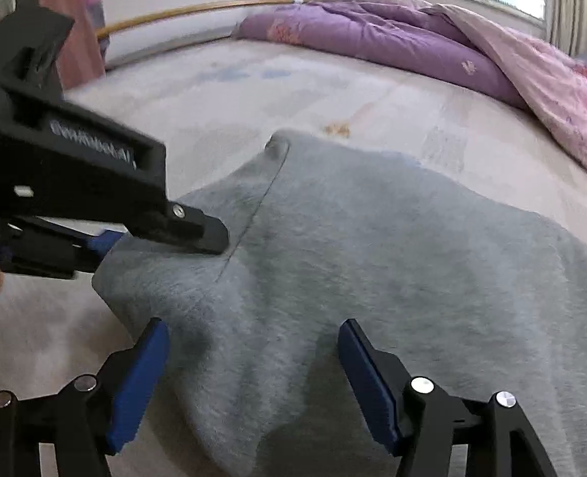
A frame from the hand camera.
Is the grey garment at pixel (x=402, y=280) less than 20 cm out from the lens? yep
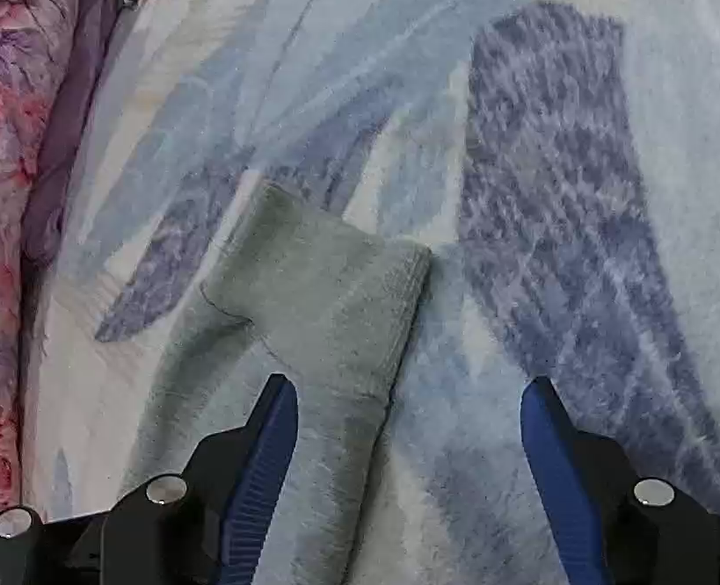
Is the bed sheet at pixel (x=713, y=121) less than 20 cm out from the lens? yep
